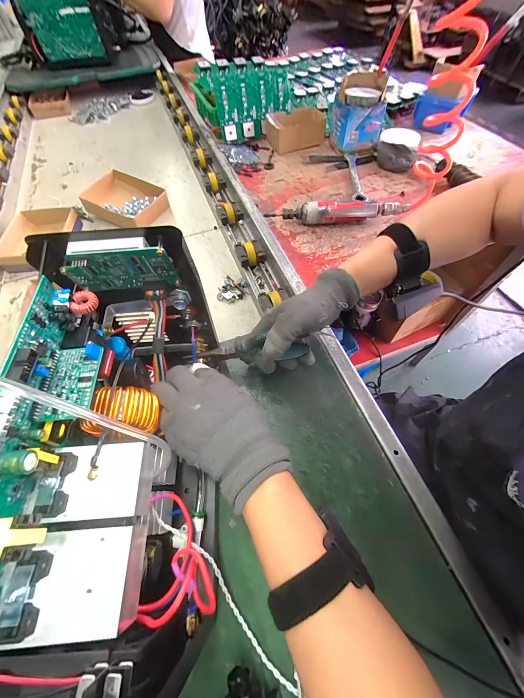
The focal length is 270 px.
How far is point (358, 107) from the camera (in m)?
0.59
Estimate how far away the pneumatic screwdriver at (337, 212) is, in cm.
53.9
